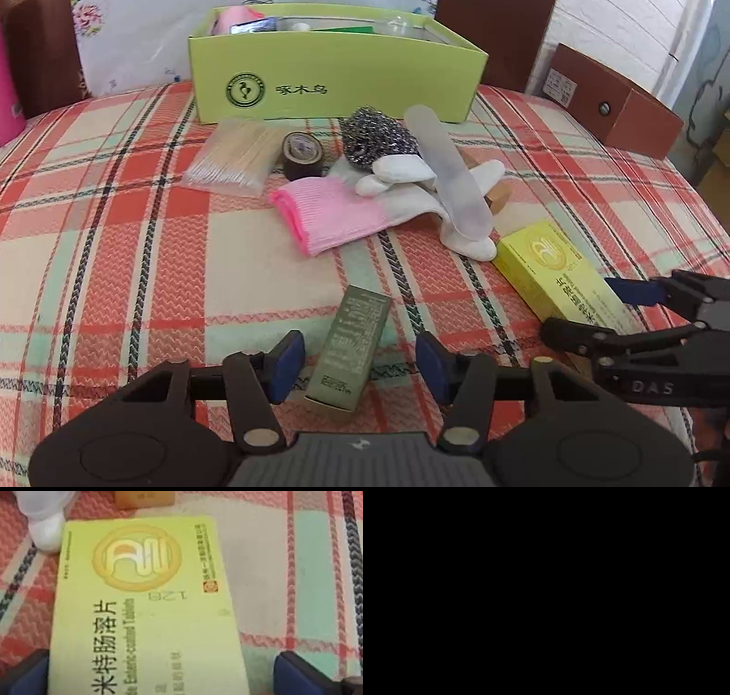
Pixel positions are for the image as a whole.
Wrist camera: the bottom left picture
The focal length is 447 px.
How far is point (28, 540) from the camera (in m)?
0.213
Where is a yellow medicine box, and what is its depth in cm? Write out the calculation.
Position in the image: (151, 628)
Edge pixels: (50, 653), (241, 648)
Size in pixels = sqrt((241 - 50)^2 + (653 - 648)^2) = 191 px
Real size ≈ 5.9 cm
Depth = focal length * real size / size in pixels = 447 * 5.9 / 191 = 13.8 cm
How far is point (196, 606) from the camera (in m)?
0.146
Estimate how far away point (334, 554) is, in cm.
20.7
